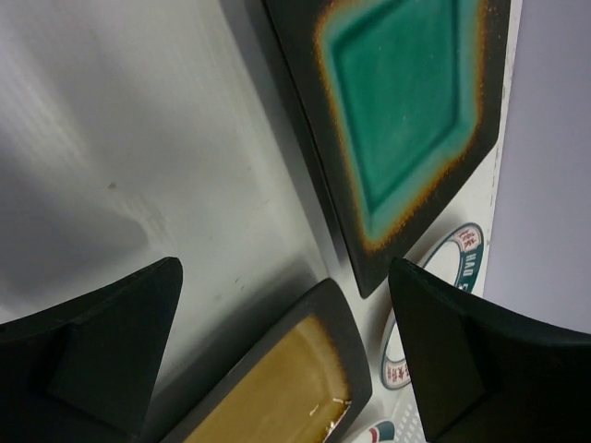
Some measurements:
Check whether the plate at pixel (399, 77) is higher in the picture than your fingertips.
Yes.
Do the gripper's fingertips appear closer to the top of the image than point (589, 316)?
Yes.
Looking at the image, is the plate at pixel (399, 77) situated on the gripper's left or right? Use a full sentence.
Relative to the gripper, the plate at pixel (399, 77) is on the right.
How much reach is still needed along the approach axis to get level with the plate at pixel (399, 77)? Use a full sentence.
The along-axis distance from the fingertips to the plate at pixel (399, 77) works out to 125 millimeters.
